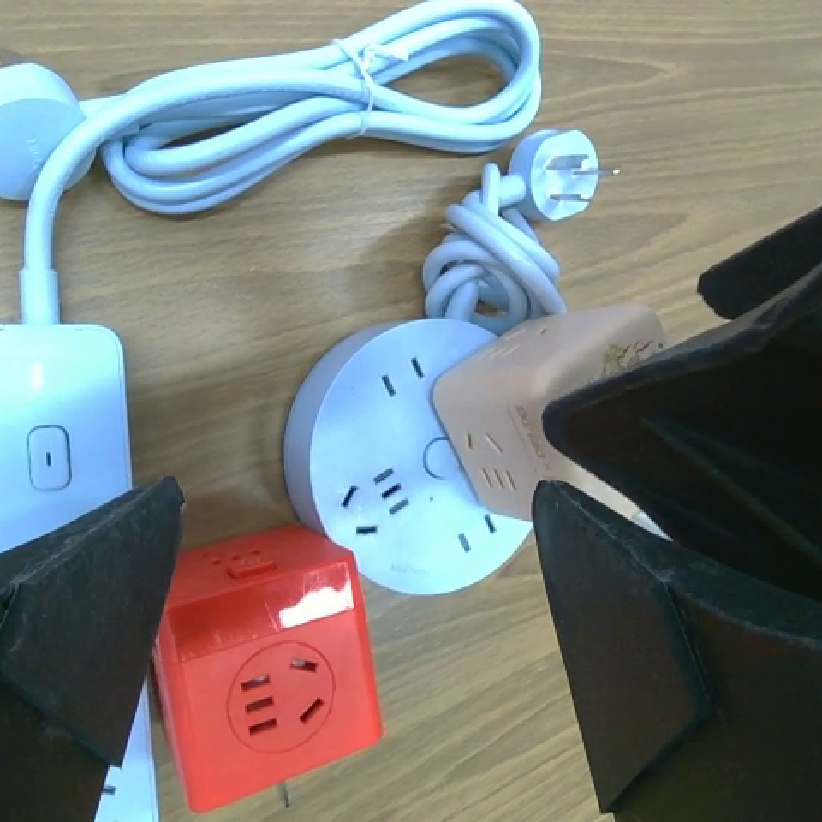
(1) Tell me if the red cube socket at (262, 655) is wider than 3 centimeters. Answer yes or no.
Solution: Yes.
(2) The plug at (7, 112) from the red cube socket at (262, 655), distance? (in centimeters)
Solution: About 16.2 centimeters.
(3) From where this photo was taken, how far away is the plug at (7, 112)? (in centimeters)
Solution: About 17.7 centimeters.
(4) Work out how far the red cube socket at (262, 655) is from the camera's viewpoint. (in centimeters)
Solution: About 18.3 centimeters.
